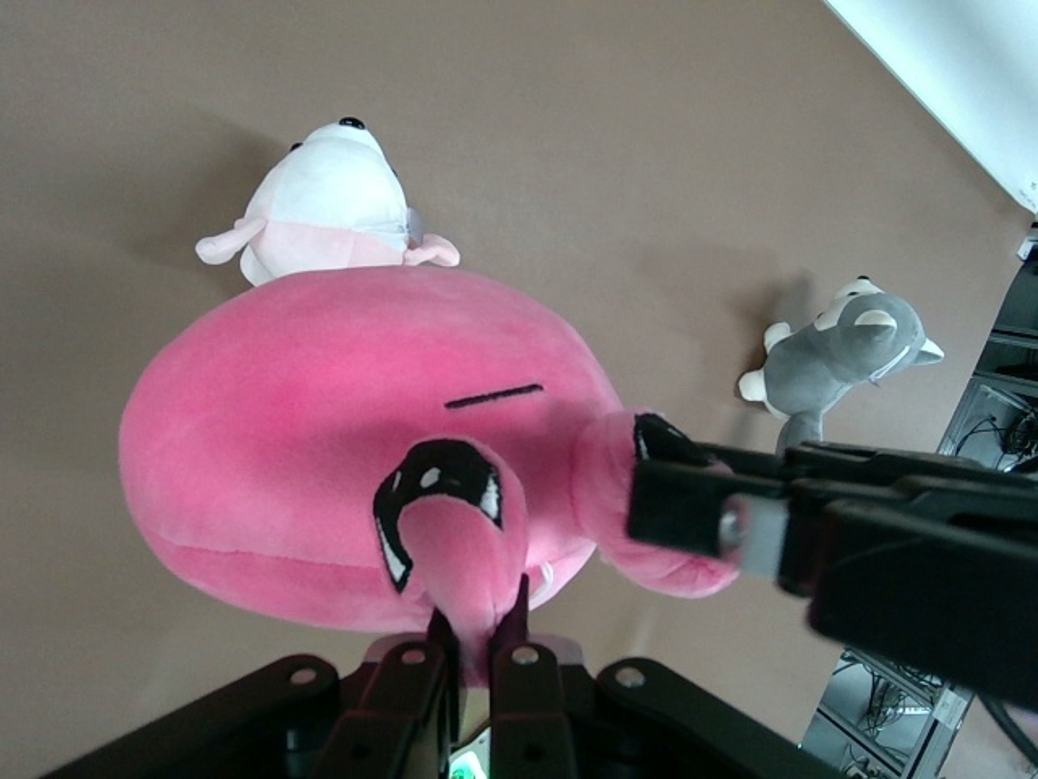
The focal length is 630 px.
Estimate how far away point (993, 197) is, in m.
0.987
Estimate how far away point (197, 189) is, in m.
0.483
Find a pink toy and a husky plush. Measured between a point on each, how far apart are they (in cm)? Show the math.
Pink toy: pixel (362, 447), depth: about 18.3 cm
Husky plush: pixel (866, 336), depth: about 69.8 cm
Offset across the image: about 43.8 cm
Depth offset = 69.8 - 18.3 = 51.5 cm
Straight-line distance = sqrt(offset across the image^2 + depth offset^2) = sqrt(43.8^2 + 51.5^2) = 67.6 cm
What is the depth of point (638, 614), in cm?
84.3
